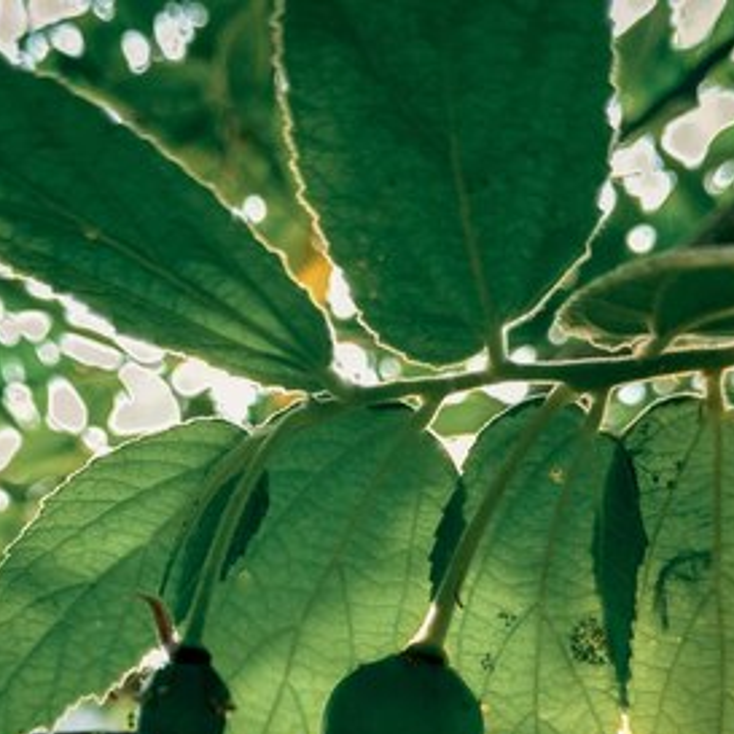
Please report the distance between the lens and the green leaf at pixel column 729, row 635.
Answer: Approximately 18.2 centimeters.
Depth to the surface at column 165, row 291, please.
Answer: Estimated at 17.1 centimeters.
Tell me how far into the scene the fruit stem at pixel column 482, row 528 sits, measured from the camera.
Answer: I'd say 17.3 centimeters.
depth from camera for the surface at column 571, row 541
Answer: 18.5 centimeters.
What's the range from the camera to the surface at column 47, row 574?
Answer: Somewhere near 18.2 centimeters.
